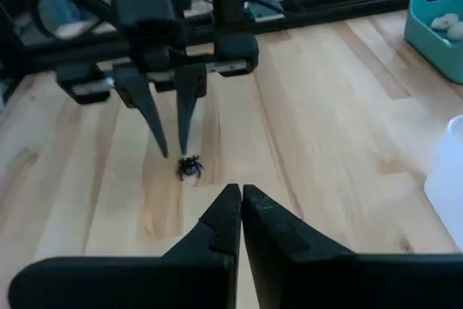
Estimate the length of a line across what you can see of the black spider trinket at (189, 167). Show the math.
Actual span: about 2.6 cm
Endpoints: (177, 169), (202, 165)
Span in pixels = sqrt((202 - 177)^2 + (169 - 165)^2) = 25 px
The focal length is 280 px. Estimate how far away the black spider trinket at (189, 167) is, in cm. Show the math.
Distance = focal length * actual span / span in pixels = 280 * 2.6 / 25 = 29.1 cm
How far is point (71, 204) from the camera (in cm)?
27.7
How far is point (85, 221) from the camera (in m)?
0.262
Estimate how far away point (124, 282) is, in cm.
3.5
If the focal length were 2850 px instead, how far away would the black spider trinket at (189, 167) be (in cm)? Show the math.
Distance = focal length * actual span / span in pixels = 2850 * 2.6 / 25 = 296.4 cm
